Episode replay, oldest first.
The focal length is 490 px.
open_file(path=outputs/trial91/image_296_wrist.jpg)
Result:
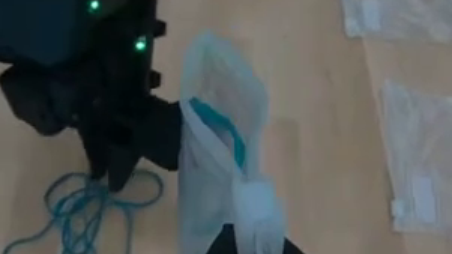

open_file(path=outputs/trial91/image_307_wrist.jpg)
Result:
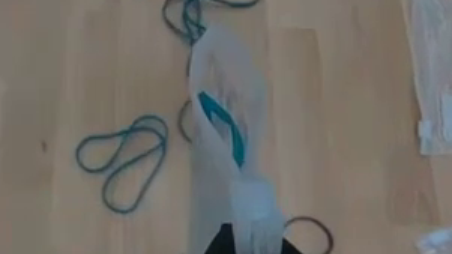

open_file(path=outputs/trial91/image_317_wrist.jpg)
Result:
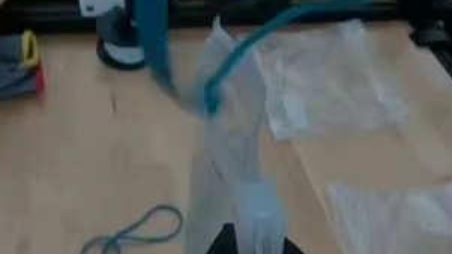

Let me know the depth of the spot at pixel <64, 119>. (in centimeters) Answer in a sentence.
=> It's 46.9 centimeters away.
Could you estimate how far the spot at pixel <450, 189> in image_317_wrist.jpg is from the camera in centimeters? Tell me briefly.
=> About 49.3 centimeters from the camera.
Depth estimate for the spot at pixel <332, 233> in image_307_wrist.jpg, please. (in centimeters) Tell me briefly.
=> Looks like 37.1 centimeters.
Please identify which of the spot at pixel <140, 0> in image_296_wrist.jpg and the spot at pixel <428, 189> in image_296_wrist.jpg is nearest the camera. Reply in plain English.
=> The spot at pixel <140, 0> in image_296_wrist.jpg, by the look of it.
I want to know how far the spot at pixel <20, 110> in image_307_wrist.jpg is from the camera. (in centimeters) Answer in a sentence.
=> That's 37.3 centimeters.
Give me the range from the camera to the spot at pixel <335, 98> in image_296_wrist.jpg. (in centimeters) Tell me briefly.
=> About 50.8 centimeters from the camera.
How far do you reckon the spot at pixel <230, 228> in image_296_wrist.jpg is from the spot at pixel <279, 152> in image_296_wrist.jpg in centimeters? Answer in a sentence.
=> It's about 36.7 centimeters.
